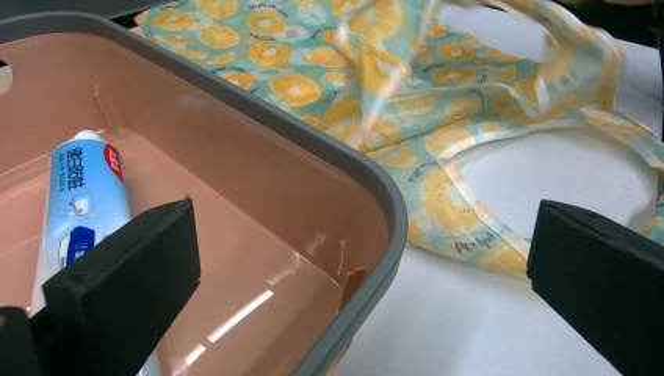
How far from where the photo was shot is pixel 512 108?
1.004ft

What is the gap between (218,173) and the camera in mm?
225

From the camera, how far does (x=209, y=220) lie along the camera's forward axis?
0.730 ft

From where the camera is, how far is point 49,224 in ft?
0.556

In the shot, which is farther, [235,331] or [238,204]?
[238,204]

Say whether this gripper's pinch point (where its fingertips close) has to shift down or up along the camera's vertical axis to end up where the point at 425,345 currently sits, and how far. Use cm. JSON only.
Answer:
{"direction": "down", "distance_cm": 7.5}

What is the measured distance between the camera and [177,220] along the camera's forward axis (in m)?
0.076

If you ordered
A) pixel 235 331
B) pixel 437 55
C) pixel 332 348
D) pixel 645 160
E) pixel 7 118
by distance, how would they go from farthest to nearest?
pixel 437 55 > pixel 645 160 > pixel 7 118 > pixel 235 331 > pixel 332 348

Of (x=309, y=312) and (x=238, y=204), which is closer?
(x=309, y=312)

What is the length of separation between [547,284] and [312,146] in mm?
106

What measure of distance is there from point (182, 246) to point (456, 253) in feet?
0.598

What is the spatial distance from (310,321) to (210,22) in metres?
0.371

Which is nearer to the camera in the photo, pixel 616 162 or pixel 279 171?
pixel 279 171

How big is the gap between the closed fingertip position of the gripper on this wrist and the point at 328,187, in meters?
0.052

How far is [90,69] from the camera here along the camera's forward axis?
9.32 inches

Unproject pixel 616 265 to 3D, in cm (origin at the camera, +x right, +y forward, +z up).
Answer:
(5.5, 6.6, -1.5)

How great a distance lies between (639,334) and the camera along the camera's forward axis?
0.064 m

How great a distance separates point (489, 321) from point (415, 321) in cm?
4.2

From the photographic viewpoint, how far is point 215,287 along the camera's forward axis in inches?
7.58

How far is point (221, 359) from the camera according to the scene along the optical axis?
16.8cm

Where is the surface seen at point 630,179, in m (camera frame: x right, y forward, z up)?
(0.241, 0.272, 0.007)

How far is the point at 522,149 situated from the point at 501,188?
0.189ft

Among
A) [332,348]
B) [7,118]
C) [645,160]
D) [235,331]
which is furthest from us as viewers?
[645,160]

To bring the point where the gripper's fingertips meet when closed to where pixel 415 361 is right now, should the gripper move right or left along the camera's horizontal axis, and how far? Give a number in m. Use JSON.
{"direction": "right", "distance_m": 0.033}

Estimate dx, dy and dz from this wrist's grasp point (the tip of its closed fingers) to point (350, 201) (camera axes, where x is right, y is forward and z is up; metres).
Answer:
(-0.001, 0.044, 0.001)

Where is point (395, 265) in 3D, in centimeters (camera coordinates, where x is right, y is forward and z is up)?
(2.1, 11.1, -2.5)

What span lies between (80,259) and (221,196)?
17.8 centimetres
